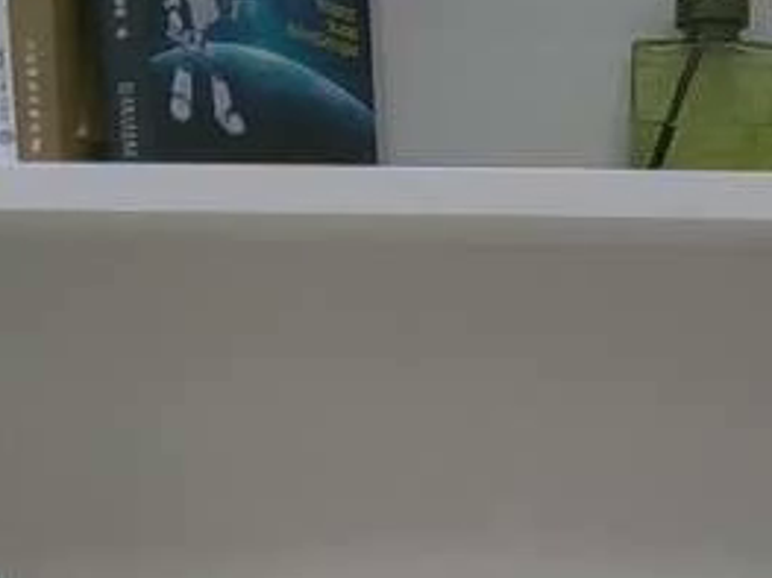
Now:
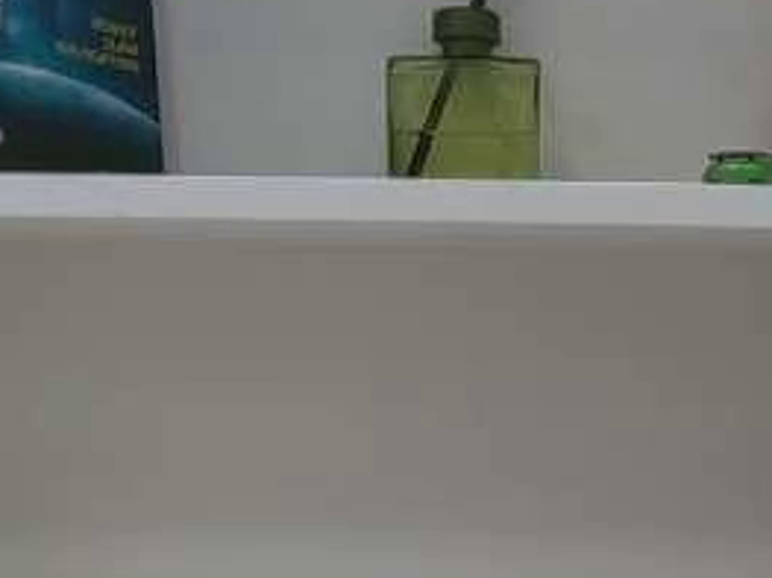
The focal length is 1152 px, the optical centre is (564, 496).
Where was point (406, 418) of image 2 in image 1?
[628, 431]
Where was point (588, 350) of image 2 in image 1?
out of view
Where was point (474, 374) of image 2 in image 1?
[702, 383]
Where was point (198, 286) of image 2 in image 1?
[407, 289]
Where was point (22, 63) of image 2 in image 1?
[258, 46]
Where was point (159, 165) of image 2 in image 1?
[434, 157]
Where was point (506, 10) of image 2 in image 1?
out of view
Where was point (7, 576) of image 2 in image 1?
out of view
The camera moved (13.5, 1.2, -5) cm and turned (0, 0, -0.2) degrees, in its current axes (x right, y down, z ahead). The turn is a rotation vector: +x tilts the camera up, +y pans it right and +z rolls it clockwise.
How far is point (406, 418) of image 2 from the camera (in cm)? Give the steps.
In image 1: (628, 431)
Lens distortion: small
With the camera's turn undone = (628, 431) rotated by (0, 0, 0.2) degrees = (628, 431)
Disparity in x = 628 − 406 = 222 px
Pixels from centre = 628 − 564 = 64 px
Depth = (focal length × move right − pixels from centre × move ahead) ÷ disparity = (1152 × 13.5 − 64 × (-5)) ÷ 222 = (15552 − (-320)) ÷ 222 = 15872 ÷ 222 = 71.5 cm
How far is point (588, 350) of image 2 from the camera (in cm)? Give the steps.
In image 1: out of view, so can't triangulate
Depth ≈ 70.9 cm
